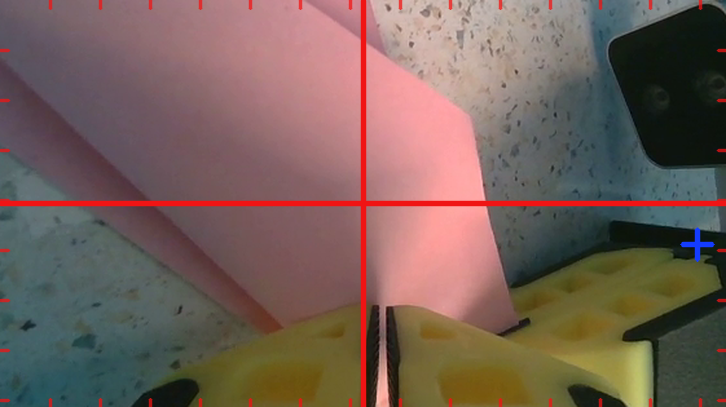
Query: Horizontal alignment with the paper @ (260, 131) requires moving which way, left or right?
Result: left
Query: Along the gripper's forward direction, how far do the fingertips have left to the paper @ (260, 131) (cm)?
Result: 0.9
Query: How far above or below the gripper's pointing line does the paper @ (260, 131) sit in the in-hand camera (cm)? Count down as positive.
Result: -3.6
